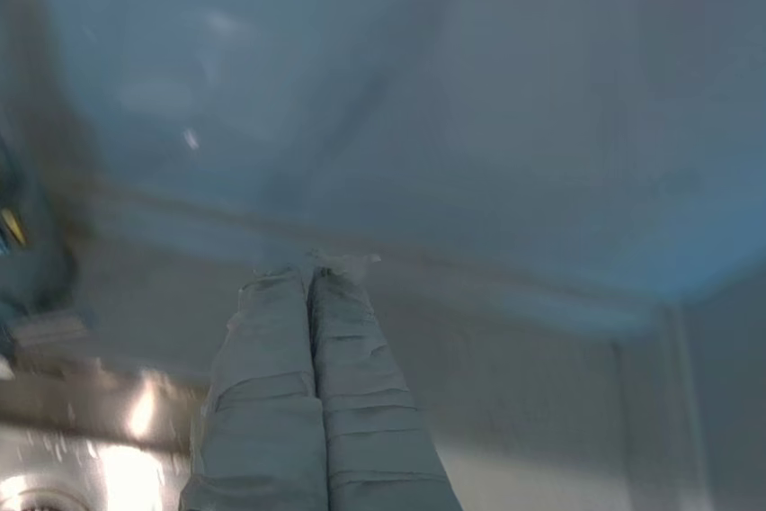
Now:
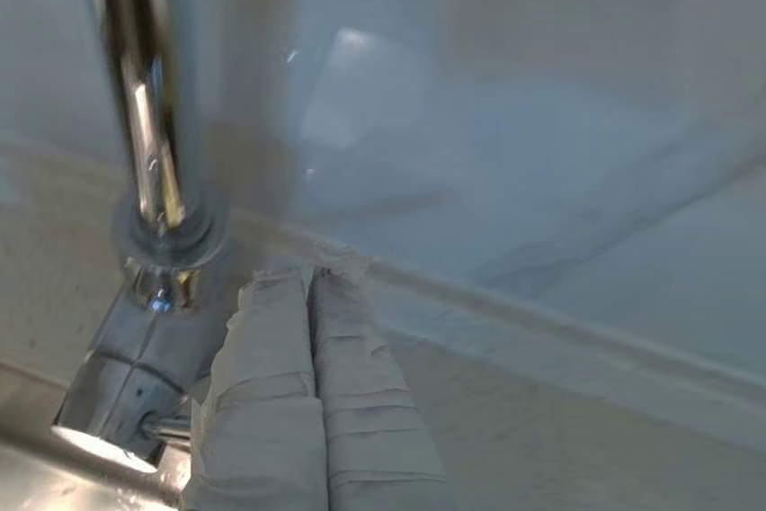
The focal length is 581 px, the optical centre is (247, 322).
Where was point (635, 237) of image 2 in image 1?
[337, 155]
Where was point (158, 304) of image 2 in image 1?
[1, 250]
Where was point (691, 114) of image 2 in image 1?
[330, 65]
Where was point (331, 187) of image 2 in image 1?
[124, 142]
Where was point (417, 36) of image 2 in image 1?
[143, 25]
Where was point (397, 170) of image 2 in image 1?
[165, 123]
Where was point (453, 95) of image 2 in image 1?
[181, 65]
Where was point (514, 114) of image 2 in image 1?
[226, 75]
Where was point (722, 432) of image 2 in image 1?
[453, 296]
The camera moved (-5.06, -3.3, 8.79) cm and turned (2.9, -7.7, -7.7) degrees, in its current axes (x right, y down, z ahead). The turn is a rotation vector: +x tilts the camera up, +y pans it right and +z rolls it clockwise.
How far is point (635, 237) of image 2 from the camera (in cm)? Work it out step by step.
Same point in image 1: (337, 155)
Lens distortion: small
Without the rotation = (337, 155) rotated by (-2.9, 7.7, 7.7) degrees = (438, 200)
Parallax in x = 438 - 635 = -197 px
Pixels from centre = 438 - 247 = 191 px
Depth = (focal length × move right - pixels from centre × move ahead) / parallax = (581 × (-5.06) - 191 × 8.79) / (-197) = (-2939.86 - 1678.89) / (-197) = -4618.75 / (-197) = 23.4 cm
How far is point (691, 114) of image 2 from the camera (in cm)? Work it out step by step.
Same point in image 1: (330, 65)
Lens distortion: small
Without the rotation = (330, 65) rotated by (-2.9, 7.7, 7.7) degrees = (442, 110)
Parallax in x = 442 - 691 = -249 px
Pixels from centre = 442 - 247 = 195 px
Depth = (focal length × move right - pixels from centre × move ahead) / parallax = (581 × (-5.06) - 195 × 8.79) / (-249) = (-2939.86 - 1714.05) / (-249) = -4653.91 / (-249) = 18.7 cm
